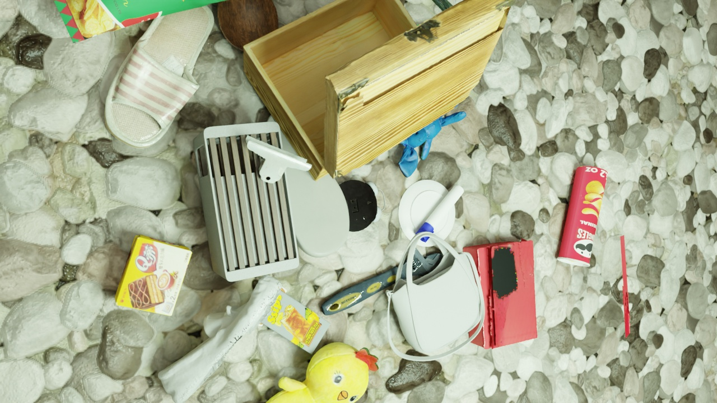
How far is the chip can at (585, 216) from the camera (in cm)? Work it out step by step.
Edges: (592, 166), (572, 265)
True size parallel to the image plane ~ 22.9 cm
Size in pixels = sqrt((592 - 572)**2 + (265 - 166)**2) = 101 px
Focal length ~ 510 px
Depth = focal length * true size / size in pixels = 510 * 22.9 / 101 = 115.6 cm
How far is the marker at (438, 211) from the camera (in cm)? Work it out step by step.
Edges: (462, 187), (420, 240)
True size parallel to the image plane ~ 13.4 cm
Size in pixels = sqrt((462 - 420)**2 + (240 - 187)**2) = 68 px
Depth = focal length * true size / size in pixels = 510 * 13.4 / 68 = 100.5 cm
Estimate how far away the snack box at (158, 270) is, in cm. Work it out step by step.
Edges: (163, 241), (141, 310)
True size parallel to the image plane ~ 11.1 cm
Size in pixels = sqrt((163 - 141)**2 + (310 - 241)**2) = 72 px
Depth = focal length * true size / size in pixels = 510 * 11.1 / 72 = 78.6 cm
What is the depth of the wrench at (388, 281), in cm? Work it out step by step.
Edges: (322, 311), (441, 254)
True size parallel to the image plane ~ 25.2 cm
Size in pixels = sqrt((441 - 322)**2 + (311 - 254)**2) = 132 px
Depth = focal length * true size / size in pixels = 510 * 25.2 / 132 = 97.4 cm
